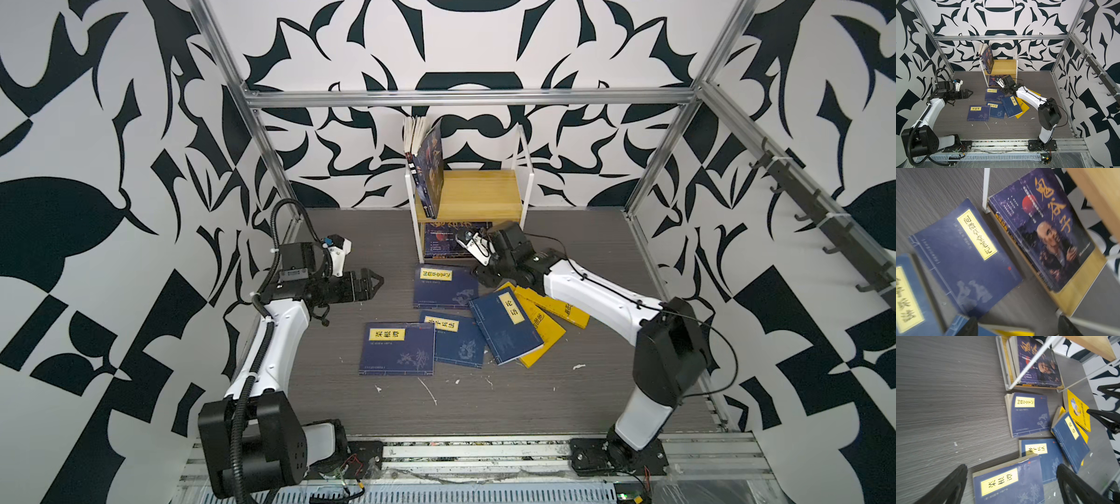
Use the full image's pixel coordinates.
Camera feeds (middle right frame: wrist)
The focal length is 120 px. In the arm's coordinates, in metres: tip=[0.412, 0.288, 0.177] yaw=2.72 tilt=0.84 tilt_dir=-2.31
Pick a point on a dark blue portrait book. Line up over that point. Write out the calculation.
Dark blue portrait book: at (1050, 233)
Where the gripper would land: (991, 305)
Offset right in the image ≈ 0.099 m
Offset up in the image ≈ 0.128 m
Image right, in the arm's axes = (cos(yaw), sin(yaw)) = (cos(2.72), sin(2.72)) = (-0.912, 0.409)
Image up, in the arm's axes = (-sin(yaw), cos(yaw)) = (-0.409, -0.912)
Move = offset right · image right + offset up · image up = 0.099 · (-0.912, 0.409) + 0.128 · (-0.409, -0.912) = (-0.143, -0.076) m
New position = tip + move = (0.412, 0.288) + (-0.143, -0.076) = (0.269, 0.212) m
Length of the move = √((-0.143)² + (-0.076)²) = 0.162 m
Lined up before moving (within 0.02 m)? 0.162 ≥ 0.02, so no
